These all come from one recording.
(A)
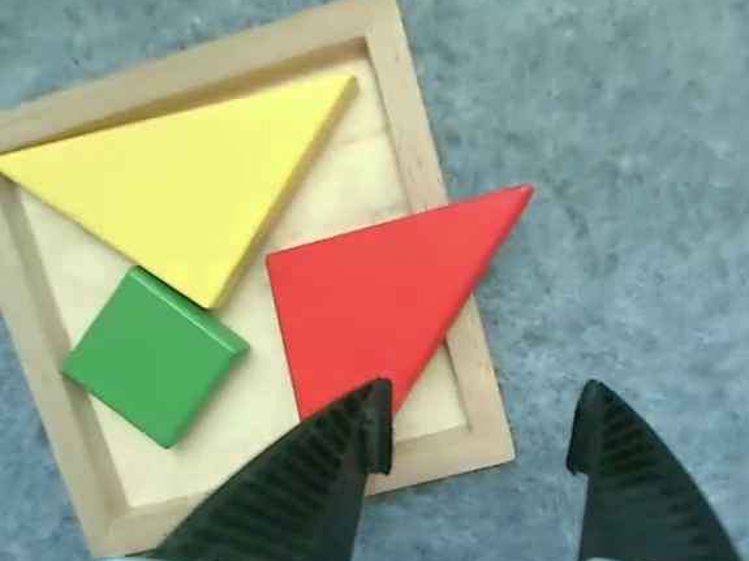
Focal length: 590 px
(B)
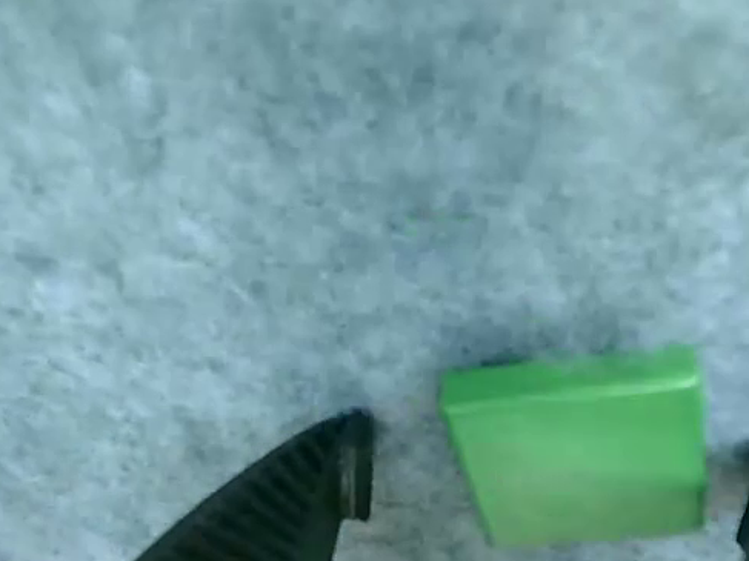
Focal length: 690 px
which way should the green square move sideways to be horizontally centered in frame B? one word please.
left

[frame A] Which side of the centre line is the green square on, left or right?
left

